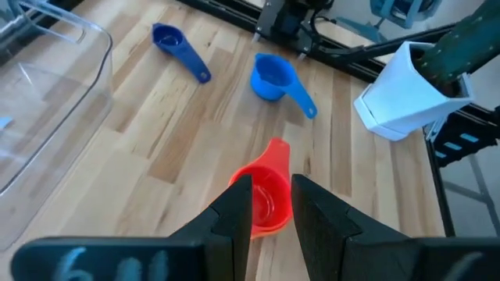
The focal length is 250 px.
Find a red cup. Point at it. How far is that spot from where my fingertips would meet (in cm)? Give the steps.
Where the fingertips would meet: pixel (275, 187), depth ≈ 11.0 cm
Red cup: pixel (266, 198), depth ≈ 34.5 cm
Ahead = object depth − fingertip depth = 34.5 − 11.0 = 23.5 cm
Right of the fingertips ≈ 0.9 cm
Down from the fingertips ≈ 5.7 cm
Straight-line distance = √(ahead² + right² + down²) = √(23.5² + 0.9² + 5.7²) = 24.2 cm
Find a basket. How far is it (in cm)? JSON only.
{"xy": [47, 94], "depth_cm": 34.1}
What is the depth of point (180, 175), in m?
0.342
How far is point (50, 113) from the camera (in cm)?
32.9
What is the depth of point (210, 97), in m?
0.426
